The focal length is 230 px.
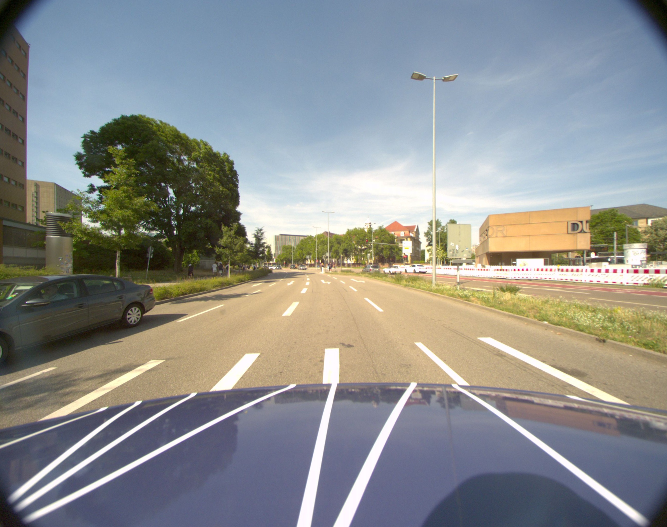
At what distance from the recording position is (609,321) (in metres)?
5.85

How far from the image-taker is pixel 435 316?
7.16 m

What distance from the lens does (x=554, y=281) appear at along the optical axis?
58.9 ft

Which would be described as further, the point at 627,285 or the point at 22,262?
the point at 22,262

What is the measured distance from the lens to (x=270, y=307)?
9466 millimetres

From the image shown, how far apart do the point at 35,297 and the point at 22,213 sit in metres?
55.9

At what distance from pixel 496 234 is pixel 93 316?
116 ft

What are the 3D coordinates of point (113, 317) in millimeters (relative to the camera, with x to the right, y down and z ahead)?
(-5303, 1233, 5621)

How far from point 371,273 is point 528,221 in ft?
64.0

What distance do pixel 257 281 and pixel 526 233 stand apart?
31.6 m

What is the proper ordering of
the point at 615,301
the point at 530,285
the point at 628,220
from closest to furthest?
the point at 615,301 < the point at 530,285 < the point at 628,220

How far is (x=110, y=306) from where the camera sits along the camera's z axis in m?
5.59

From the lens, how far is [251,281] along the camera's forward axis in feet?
81.5

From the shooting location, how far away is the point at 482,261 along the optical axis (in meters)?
38.2

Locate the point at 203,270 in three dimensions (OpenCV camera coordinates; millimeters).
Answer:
(-19662, 635, 35065)

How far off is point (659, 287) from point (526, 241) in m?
17.1

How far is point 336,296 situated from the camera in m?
12.1

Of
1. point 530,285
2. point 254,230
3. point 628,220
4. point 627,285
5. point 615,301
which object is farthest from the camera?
point 628,220

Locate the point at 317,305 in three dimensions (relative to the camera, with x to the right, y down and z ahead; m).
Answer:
(-0.72, 1.64, 9.89)

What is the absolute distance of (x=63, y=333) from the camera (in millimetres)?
4551

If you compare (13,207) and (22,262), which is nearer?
(22,262)

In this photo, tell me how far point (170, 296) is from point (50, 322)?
751 centimetres
